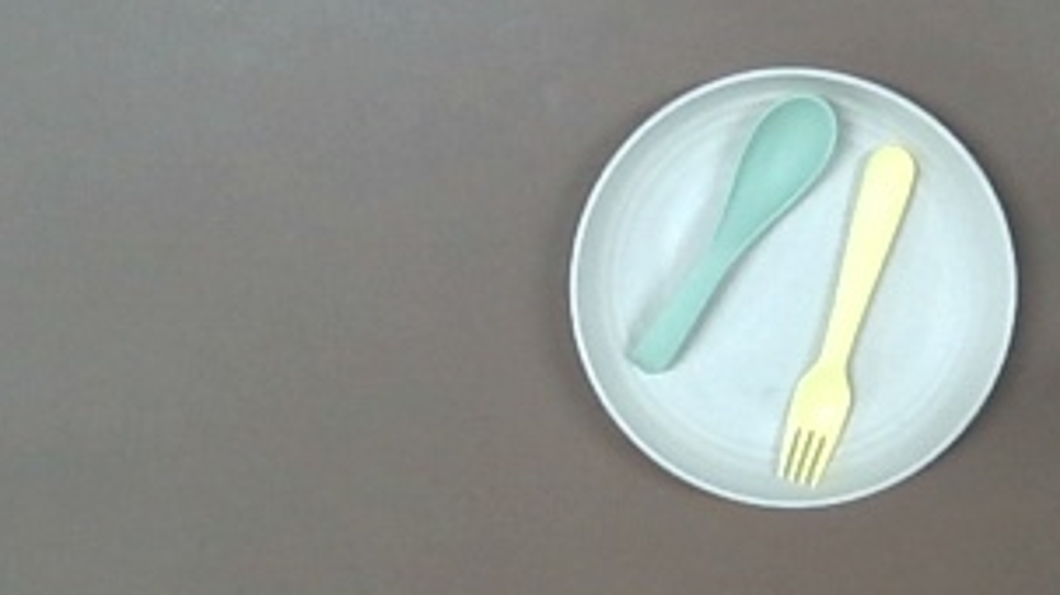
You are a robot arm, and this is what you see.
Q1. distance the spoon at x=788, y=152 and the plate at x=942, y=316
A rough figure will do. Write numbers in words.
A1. Four inches

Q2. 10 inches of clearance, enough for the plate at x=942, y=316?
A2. Yes

